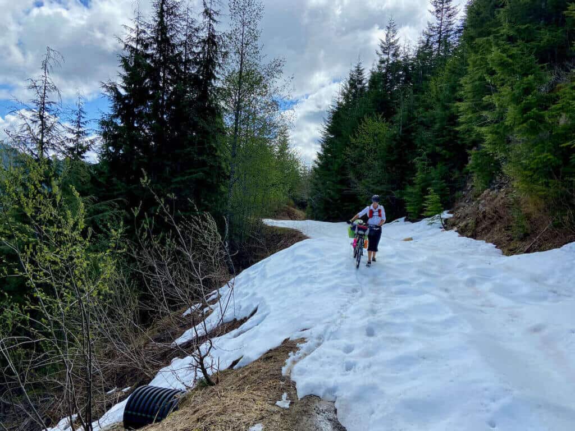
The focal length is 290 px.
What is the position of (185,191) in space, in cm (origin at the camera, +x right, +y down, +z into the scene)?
(-497, -119, 1410)

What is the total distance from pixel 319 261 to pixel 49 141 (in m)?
10.5

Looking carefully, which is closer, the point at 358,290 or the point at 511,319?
the point at 511,319

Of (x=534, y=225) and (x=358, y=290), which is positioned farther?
(x=534, y=225)

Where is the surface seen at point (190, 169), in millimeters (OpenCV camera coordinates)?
(-4771, -2241, 14227)

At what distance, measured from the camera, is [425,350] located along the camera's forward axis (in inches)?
157

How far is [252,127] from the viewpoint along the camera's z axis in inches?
605

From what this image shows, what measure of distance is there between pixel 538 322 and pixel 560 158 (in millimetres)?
5161

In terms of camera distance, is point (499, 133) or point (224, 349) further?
point (499, 133)

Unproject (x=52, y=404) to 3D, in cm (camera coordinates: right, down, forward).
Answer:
(-593, 477, 734)

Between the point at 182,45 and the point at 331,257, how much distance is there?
13997mm

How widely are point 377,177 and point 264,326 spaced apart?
1797 cm

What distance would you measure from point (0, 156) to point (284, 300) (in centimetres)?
738

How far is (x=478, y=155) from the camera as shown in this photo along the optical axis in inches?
470

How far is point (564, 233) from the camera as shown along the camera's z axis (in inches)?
284

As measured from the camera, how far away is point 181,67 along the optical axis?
15.2 m

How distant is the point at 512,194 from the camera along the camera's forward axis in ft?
31.3

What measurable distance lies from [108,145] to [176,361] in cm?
1147

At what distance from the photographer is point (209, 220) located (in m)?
6.04

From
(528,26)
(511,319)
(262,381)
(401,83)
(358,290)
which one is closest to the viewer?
(262,381)

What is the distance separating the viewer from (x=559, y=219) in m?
7.47

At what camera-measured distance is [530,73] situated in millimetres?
8672

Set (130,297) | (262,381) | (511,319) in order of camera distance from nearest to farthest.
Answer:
(262,381) → (511,319) → (130,297)
